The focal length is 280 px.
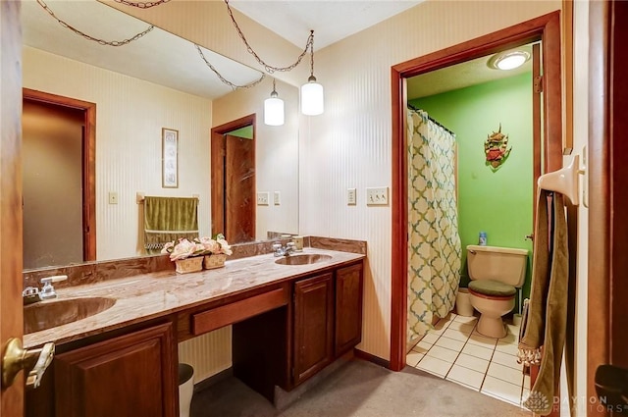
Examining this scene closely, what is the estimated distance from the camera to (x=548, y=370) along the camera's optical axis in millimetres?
753

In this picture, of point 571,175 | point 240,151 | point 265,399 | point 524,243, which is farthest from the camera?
point 524,243

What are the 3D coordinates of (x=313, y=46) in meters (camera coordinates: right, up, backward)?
(0.00, 1.33, -2.29)

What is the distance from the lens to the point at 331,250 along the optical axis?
88.9 inches

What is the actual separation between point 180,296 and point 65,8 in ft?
4.58

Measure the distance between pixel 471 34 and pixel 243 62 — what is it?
143cm

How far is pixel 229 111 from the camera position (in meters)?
1.93

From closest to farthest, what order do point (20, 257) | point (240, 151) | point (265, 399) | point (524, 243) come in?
1. point (20, 257)
2. point (265, 399)
3. point (240, 151)
4. point (524, 243)

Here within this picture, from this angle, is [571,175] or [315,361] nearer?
[571,175]

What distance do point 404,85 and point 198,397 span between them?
7.88 feet

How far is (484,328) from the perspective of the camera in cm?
246

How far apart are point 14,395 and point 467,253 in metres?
3.24

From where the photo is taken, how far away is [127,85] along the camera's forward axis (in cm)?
147

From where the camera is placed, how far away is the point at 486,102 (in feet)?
9.48

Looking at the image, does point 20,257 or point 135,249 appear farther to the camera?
point 135,249

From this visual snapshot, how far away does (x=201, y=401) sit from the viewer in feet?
5.33

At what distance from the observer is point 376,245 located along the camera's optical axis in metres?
2.03

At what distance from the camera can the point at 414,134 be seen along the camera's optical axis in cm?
235

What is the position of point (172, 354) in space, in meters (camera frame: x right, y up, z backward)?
(-0.54, -0.56, -1.06)

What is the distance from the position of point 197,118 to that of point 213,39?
49 cm

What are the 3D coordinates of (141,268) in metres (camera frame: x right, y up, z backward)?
(-0.91, -0.32, -1.47)

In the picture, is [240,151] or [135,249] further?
[240,151]

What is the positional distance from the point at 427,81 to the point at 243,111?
1.96m
